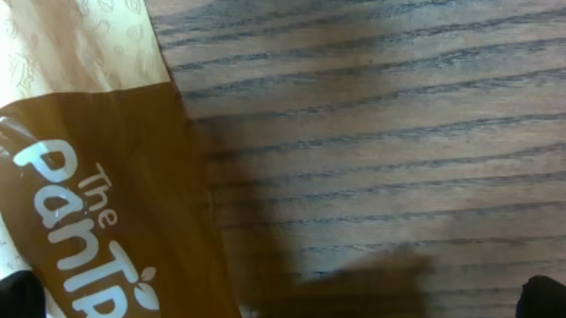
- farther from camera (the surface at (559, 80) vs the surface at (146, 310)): The surface at (559, 80).
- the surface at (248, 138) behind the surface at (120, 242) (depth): 4 centimeters.
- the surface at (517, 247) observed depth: 14 centimeters.
